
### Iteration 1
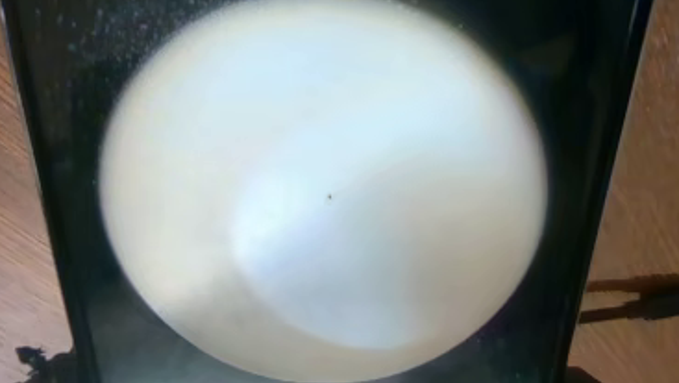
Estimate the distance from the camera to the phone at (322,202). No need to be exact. 3 inches.
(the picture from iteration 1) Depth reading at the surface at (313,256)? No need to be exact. 3 inches.

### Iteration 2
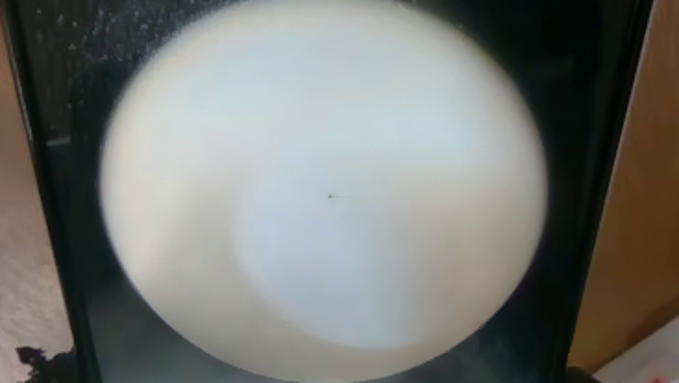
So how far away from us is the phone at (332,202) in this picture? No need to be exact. 3 inches.
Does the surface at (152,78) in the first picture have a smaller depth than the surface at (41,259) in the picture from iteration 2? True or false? True.
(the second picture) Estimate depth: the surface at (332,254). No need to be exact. 3 inches.
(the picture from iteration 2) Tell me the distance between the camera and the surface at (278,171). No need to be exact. 3 inches.
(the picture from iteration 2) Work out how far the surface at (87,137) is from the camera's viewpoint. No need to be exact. 3 inches.
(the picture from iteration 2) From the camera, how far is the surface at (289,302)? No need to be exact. 3 inches.
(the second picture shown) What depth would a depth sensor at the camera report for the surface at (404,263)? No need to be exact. 3 inches.
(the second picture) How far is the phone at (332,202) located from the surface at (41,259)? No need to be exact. 11 inches.
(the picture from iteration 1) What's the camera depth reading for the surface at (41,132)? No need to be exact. 3 inches.
